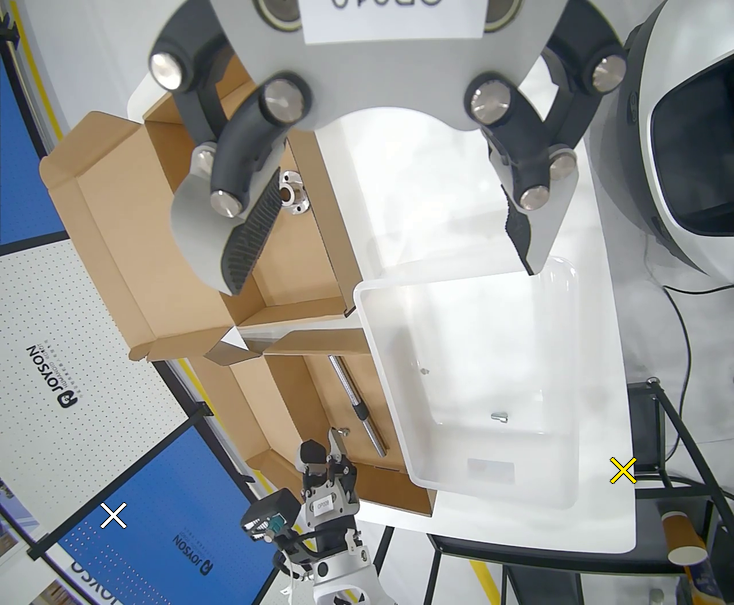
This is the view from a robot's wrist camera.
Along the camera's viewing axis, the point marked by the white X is 148.8 centimeters out.
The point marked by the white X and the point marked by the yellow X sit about 247.4 centimeters from each other.
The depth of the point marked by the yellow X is 35.6 centimeters.
